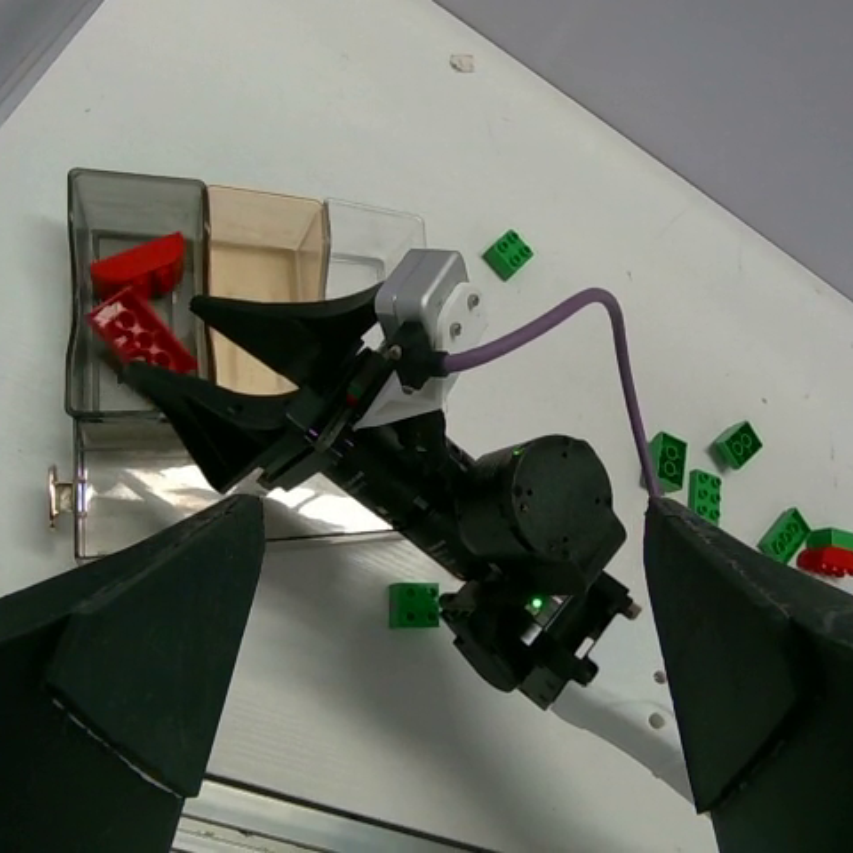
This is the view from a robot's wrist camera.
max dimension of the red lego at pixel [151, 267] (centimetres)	6.1
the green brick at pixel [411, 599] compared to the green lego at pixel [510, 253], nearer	green brick
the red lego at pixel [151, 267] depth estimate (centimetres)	45.7
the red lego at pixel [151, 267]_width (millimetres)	33
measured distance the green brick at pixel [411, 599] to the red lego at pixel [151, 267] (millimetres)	286
